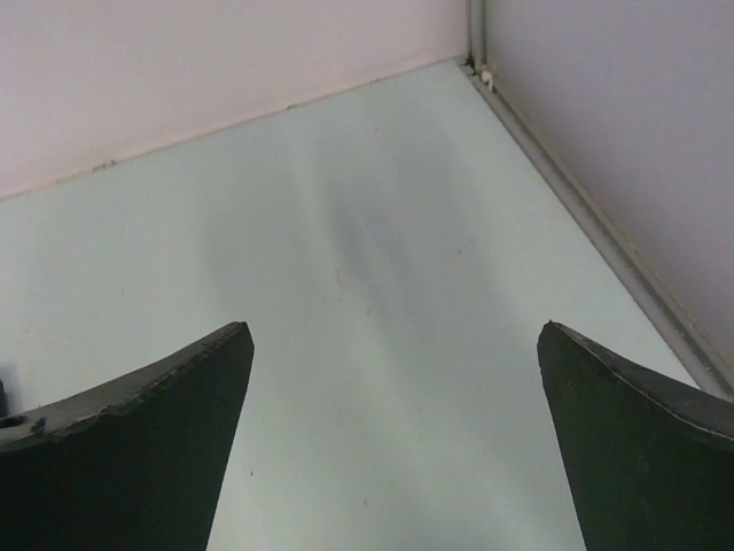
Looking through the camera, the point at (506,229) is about 489 mm away.
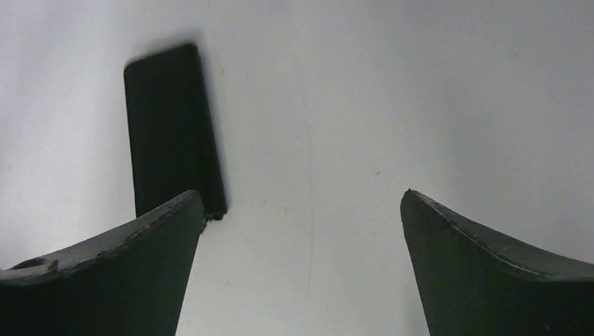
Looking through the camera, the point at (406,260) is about 337 mm away.
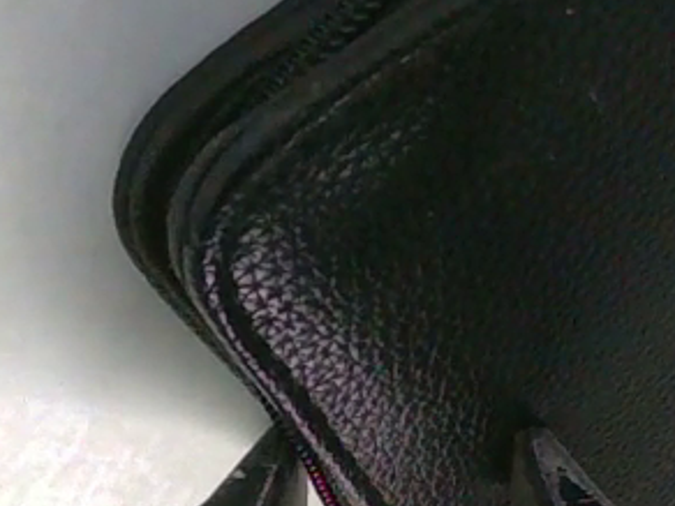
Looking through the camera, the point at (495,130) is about 118 mm away.
